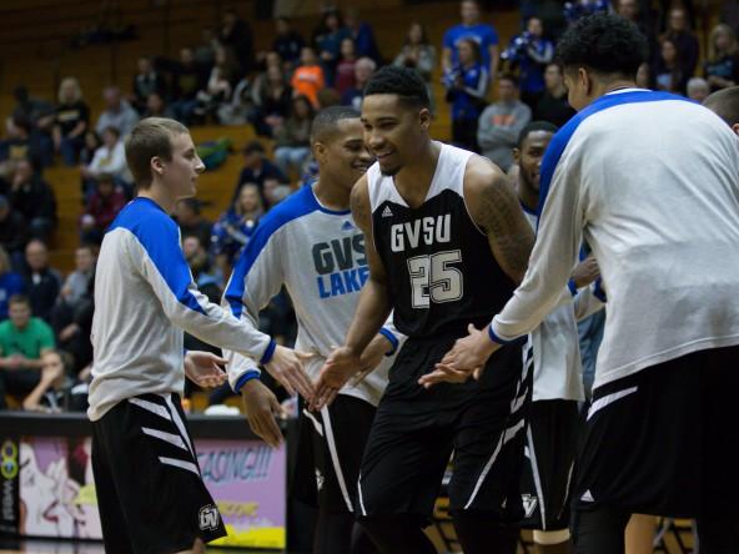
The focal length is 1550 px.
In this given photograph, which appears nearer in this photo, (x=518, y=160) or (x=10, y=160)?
(x=518, y=160)

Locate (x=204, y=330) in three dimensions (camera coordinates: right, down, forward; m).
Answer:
(-0.57, 0.18, 5.42)

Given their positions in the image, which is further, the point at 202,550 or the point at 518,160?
the point at 518,160

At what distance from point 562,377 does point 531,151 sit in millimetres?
1004

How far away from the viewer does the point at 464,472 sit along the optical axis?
5.16m

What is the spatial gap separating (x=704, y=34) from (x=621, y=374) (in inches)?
551

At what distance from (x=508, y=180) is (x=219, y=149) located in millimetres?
15312

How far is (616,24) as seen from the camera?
15.0ft

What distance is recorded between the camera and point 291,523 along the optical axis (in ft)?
38.7

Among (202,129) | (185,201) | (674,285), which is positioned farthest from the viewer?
(202,129)

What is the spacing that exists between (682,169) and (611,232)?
26 cm

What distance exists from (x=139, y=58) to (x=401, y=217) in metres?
20.1

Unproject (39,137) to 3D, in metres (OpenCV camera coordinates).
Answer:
(-4.71, -1.98, 22.42)

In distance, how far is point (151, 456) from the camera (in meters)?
5.41

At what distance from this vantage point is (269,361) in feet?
18.0

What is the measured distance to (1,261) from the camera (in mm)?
18337

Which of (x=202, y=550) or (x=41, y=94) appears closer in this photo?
(x=202, y=550)

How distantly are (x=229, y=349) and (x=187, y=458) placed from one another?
0.42 meters

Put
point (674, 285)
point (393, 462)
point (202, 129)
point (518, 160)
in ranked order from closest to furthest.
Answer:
point (674, 285) → point (393, 462) → point (518, 160) → point (202, 129)

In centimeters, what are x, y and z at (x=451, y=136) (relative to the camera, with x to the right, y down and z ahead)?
(94, -162, 1792)

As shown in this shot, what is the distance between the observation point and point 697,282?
164 inches

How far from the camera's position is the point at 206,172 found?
68.4 feet

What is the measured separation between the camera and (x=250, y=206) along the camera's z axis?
16.3 m
